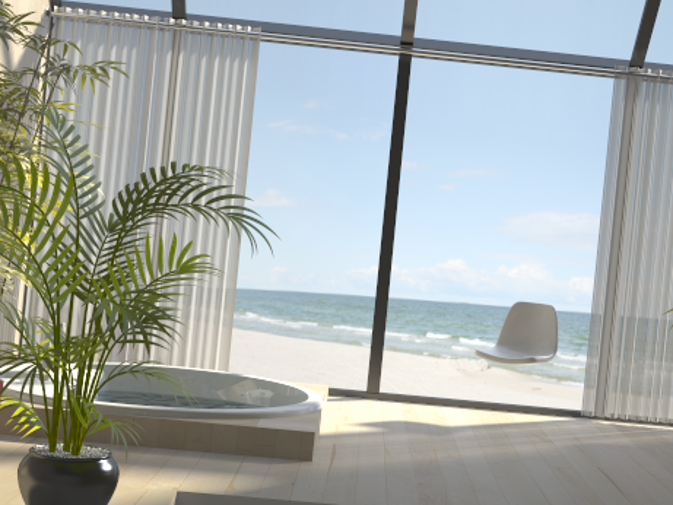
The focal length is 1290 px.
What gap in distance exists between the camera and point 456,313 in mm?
17887

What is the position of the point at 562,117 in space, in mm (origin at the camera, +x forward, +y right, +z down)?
(17675, 3129, -1869)

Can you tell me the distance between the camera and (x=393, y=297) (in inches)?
706

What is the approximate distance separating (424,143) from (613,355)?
10572 mm

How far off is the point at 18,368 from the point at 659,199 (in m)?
3.69

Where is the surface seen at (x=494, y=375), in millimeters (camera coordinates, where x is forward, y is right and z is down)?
(17846, 2192, 1713)

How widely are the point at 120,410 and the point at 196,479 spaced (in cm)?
74

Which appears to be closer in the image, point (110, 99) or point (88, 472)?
point (88, 472)

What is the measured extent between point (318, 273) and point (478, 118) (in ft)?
10.1

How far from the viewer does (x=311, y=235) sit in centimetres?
1787

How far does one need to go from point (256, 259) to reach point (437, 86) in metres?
3.45

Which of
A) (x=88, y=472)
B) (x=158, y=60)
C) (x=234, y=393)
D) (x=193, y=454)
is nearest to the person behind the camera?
(x=88, y=472)

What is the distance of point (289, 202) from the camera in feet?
58.5

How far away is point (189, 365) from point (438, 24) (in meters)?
11.2

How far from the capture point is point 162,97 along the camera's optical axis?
7.55m

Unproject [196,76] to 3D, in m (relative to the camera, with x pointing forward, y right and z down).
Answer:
(7.60, -0.81, -1.02)

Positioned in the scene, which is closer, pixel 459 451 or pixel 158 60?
pixel 459 451

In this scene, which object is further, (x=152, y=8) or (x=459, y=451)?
(x=152, y=8)

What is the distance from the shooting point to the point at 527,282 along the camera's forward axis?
1777cm

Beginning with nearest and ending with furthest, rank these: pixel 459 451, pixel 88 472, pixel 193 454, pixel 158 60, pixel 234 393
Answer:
pixel 88 472, pixel 193 454, pixel 459 451, pixel 234 393, pixel 158 60

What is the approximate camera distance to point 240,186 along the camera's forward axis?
7.58 meters

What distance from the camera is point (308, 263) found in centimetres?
1789

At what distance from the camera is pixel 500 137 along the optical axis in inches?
701
